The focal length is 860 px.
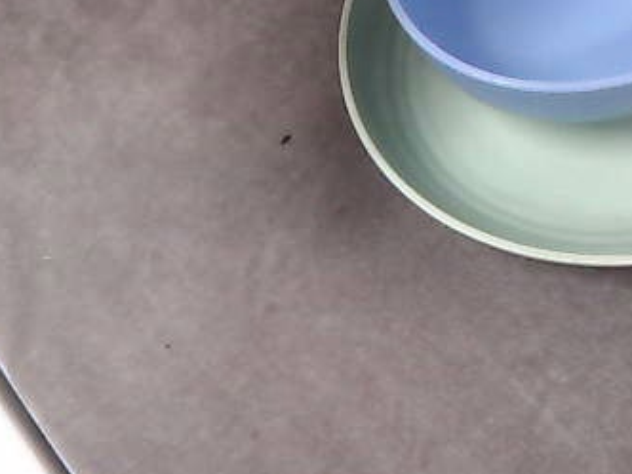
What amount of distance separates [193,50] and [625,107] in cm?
19.7

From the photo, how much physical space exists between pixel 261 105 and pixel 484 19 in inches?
3.83

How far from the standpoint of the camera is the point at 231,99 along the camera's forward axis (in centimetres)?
38.0

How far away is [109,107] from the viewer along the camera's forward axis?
1.305 ft

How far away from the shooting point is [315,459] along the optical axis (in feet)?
0.99

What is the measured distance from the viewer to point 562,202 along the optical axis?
31.4 centimetres

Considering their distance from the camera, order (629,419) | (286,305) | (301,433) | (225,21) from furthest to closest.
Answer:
(225,21) > (286,305) > (301,433) > (629,419)

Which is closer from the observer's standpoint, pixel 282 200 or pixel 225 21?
pixel 282 200

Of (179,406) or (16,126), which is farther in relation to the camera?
(16,126)

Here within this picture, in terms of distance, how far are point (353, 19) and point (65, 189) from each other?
146 mm

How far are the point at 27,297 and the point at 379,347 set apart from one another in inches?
6.22

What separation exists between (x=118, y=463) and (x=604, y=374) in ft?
0.59

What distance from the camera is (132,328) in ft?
1.14

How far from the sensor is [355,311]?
322mm

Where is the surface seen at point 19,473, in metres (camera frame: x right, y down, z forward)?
(-0.118, 0.094, 0.332)

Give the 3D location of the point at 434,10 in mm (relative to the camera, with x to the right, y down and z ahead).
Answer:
(44, -83, 328)

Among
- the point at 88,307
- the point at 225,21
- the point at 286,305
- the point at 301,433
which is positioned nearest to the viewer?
the point at 301,433

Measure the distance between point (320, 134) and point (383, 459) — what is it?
0.454 ft

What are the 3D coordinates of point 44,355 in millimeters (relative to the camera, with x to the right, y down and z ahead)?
(-113, 49, 353)

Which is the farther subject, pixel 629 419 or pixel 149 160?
pixel 149 160

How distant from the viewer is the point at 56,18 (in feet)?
1.41

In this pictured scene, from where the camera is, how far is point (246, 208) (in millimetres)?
355

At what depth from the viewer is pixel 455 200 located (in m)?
0.32
